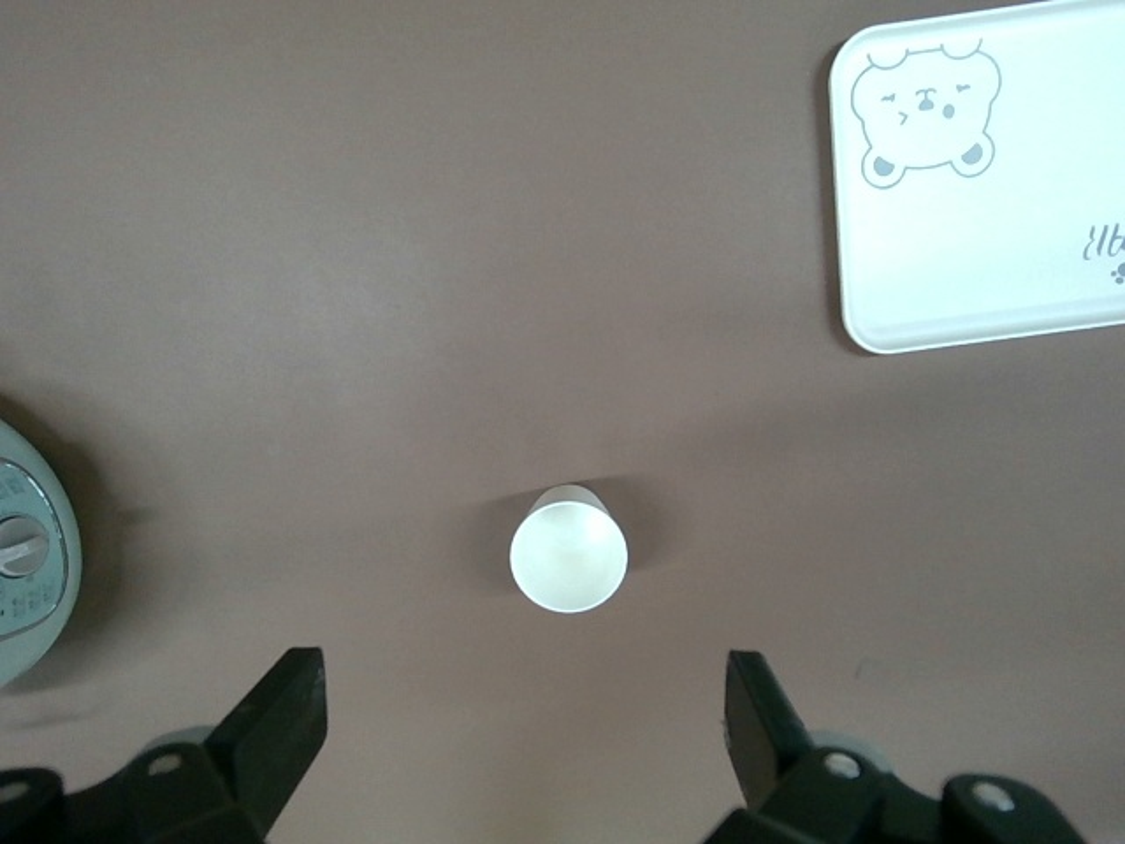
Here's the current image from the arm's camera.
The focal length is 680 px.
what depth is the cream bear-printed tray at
0.472 m.
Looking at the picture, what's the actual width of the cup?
0.077 m.
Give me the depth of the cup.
0.449 m.
